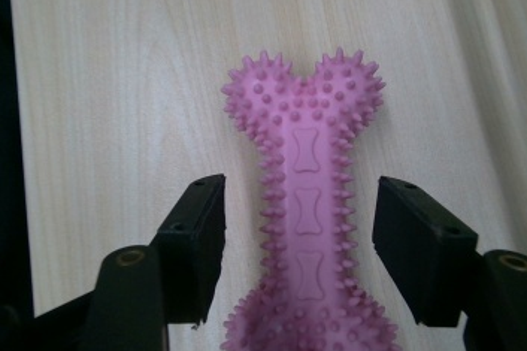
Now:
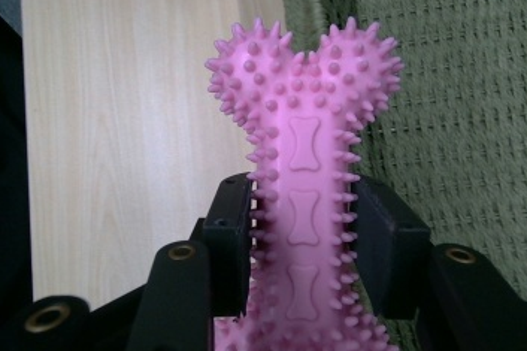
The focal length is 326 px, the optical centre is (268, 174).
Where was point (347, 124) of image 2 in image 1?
moved
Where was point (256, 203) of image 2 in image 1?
on the gripper
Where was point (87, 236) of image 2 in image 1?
[132, 181]
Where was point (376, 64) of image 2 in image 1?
moved
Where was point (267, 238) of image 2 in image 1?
moved
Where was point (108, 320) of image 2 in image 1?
on the gripper
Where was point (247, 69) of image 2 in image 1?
moved
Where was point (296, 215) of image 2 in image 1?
moved
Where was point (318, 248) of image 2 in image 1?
moved
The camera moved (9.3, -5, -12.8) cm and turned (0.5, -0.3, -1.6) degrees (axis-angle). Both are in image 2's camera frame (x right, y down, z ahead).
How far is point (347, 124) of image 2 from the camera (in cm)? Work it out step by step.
In image 1: it moved, so can't triangulate
Depth ≈ 7.8 cm
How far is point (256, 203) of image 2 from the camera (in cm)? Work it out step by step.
In image 1: it moves with the camera, so can't triangulate
Depth ≈ 8.2 cm
